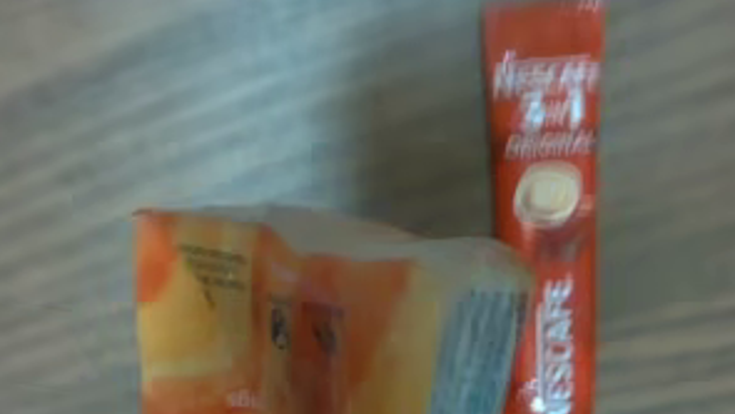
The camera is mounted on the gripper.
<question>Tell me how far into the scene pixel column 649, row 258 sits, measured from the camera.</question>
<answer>23.9cm</answer>
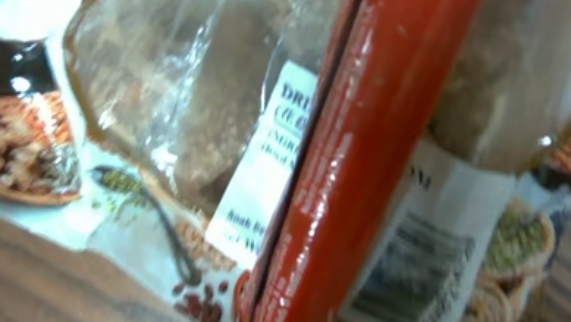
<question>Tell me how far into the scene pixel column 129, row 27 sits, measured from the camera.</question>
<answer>10.3cm</answer>
